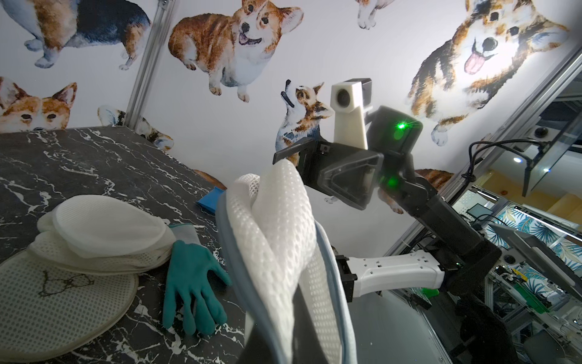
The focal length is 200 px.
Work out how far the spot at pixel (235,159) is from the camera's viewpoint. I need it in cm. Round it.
The depth is 75 centimetres.
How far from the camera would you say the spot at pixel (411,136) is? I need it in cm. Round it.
Maybe 34 centimetres.
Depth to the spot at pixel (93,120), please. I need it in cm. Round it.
That's 62 centimetres.
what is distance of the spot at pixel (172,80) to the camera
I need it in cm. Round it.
Close to 70 centimetres.
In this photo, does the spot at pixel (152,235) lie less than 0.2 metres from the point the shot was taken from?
No.
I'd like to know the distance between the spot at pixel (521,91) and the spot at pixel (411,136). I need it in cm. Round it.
They're about 51 centimetres apart.
